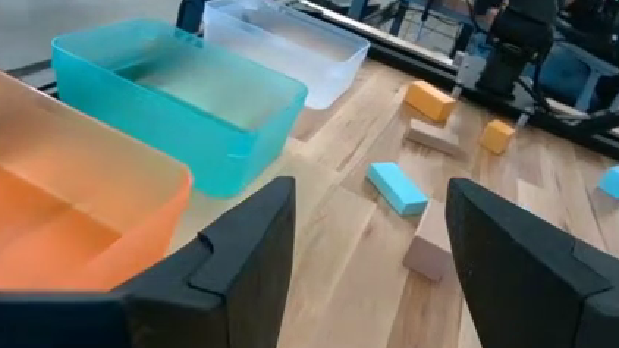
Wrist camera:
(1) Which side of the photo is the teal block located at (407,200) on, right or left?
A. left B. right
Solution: B. right
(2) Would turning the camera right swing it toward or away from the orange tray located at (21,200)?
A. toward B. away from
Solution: B. away from
